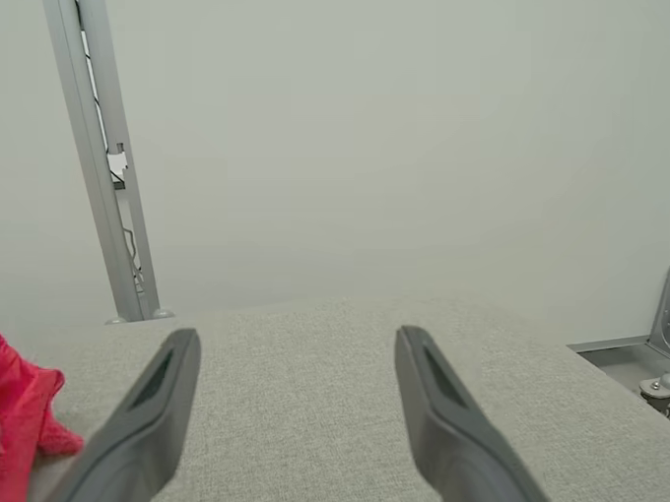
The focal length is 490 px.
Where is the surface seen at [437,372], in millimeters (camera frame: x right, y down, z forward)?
(19, 23, 94)

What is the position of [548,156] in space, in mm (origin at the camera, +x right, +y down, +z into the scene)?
(327, -146, 789)

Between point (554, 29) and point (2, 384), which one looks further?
point (554, 29)

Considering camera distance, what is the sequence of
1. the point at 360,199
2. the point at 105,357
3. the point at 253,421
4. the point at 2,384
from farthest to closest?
the point at 360,199 → the point at 105,357 → the point at 253,421 → the point at 2,384

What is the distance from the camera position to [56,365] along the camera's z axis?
1.202ft

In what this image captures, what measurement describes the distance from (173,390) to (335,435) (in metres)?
0.230

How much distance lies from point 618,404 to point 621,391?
17 mm

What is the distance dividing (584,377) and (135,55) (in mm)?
607

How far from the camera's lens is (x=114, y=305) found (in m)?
0.707

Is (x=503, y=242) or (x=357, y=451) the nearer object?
(x=357, y=451)

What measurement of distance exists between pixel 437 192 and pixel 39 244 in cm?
58.9

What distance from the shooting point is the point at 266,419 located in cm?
30.6

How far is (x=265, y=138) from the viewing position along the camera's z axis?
0.682 meters

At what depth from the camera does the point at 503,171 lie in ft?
2.561

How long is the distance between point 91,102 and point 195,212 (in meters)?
0.199

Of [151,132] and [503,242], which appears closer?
[151,132]

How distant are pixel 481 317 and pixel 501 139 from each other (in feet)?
1.300

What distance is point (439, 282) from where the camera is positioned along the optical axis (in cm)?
82.8

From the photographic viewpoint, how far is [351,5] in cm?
64.8

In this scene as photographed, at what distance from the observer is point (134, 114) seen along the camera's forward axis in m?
0.632

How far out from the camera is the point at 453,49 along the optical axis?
69.9 centimetres

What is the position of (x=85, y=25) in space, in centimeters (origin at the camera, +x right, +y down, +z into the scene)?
(-31.4, -28.5, 58.3)

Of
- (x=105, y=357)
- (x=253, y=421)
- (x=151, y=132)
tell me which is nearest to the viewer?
(x=253, y=421)
